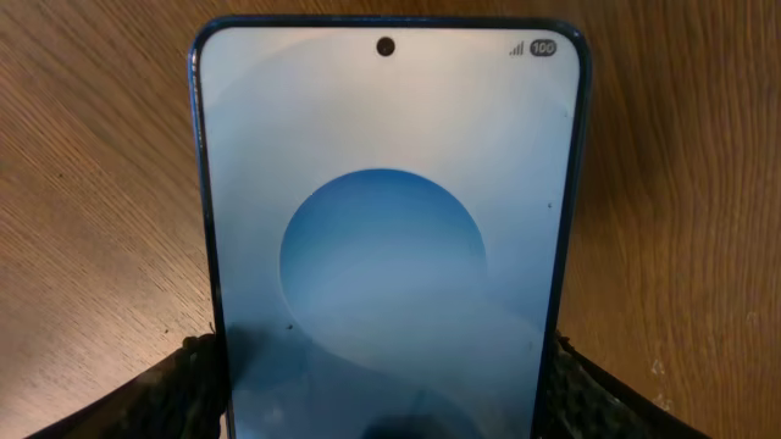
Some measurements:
shift to point the fingers at the phone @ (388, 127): Right: 0 millimeters; up: 55 millimeters
jaw tips to the phone forward along the approach axis: 6 millimeters
